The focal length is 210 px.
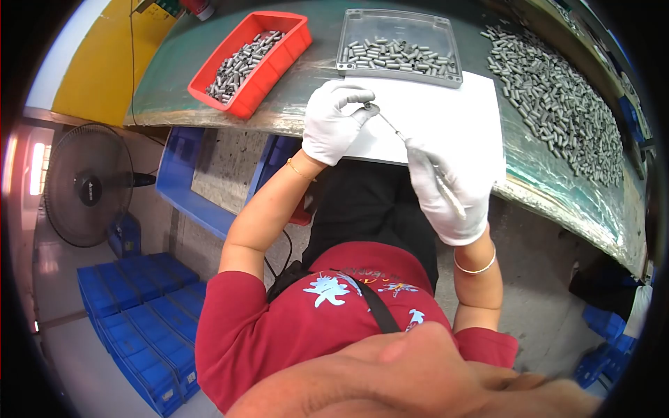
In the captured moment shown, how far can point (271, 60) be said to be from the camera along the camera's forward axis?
0.299 meters

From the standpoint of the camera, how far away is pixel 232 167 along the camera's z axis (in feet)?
2.596

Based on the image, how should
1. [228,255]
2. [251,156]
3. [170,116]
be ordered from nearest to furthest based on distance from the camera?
[228,255]
[170,116]
[251,156]

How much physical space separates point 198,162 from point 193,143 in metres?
0.105

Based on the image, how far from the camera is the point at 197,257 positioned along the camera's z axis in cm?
155.5

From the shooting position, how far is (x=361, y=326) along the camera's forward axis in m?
0.211

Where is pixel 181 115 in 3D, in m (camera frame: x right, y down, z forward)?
(-0.431, -0.269, 0.434)

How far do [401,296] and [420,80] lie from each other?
344 millimetres

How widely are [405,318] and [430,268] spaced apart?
240mm

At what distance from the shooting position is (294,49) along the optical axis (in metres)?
0.327

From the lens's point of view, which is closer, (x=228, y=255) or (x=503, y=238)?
(x=228, y=255)

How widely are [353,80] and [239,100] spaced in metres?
0.206

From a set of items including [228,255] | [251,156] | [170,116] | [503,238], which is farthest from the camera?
[503,238]

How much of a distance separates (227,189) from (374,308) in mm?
770

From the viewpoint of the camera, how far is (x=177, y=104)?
0.441 m

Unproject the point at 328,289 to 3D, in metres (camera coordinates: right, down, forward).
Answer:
(-0.009, 0.090, 0.237)

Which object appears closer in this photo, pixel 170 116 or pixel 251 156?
pixel 170 116

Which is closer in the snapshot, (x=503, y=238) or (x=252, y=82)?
(x=252, y=82)

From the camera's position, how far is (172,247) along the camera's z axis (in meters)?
1.652

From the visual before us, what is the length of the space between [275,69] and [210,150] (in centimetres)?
69.6

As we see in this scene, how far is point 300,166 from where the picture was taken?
287mm

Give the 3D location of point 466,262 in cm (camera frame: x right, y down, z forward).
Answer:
(15.5, 6.0, 21.5)

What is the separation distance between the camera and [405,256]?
0.395 meters
